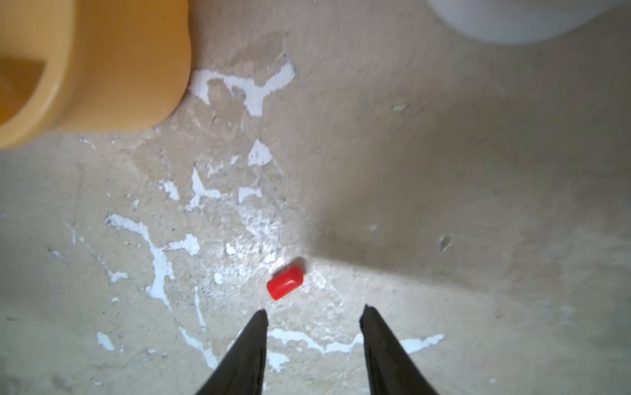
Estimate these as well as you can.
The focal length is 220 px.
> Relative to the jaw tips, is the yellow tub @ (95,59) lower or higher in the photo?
higher
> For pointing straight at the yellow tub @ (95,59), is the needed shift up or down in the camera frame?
up
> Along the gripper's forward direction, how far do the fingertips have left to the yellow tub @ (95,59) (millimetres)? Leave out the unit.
16
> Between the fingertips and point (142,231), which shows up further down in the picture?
the fingertips
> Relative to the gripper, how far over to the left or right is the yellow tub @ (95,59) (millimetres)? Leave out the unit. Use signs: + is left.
+69
